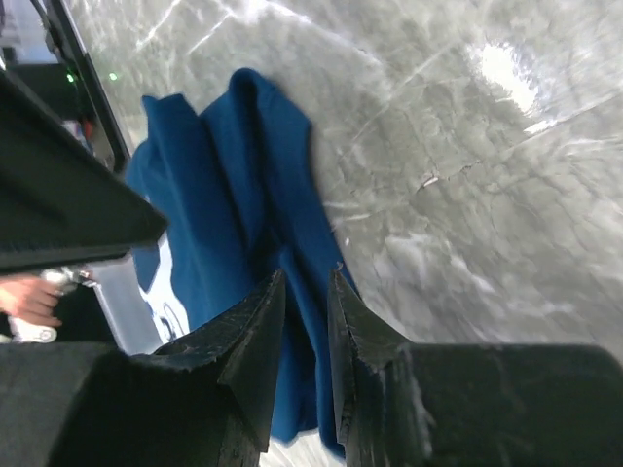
Measured left/right from the fingertips, the navy cloth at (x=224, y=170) sits 4.5 cm left.
Projected onto the approach axis, the distance from the fingertips to the navy cloth comes to 7.1 cm.
